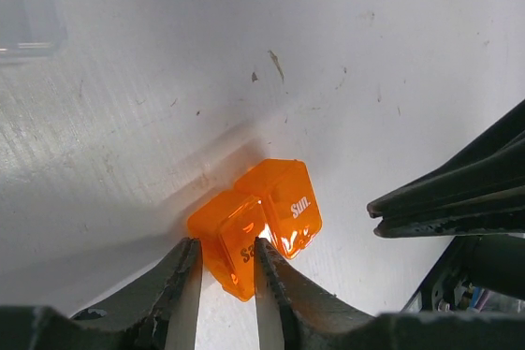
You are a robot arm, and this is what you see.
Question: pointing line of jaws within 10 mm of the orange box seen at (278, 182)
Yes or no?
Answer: no

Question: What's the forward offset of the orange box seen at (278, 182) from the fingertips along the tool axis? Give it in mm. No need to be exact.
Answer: 24

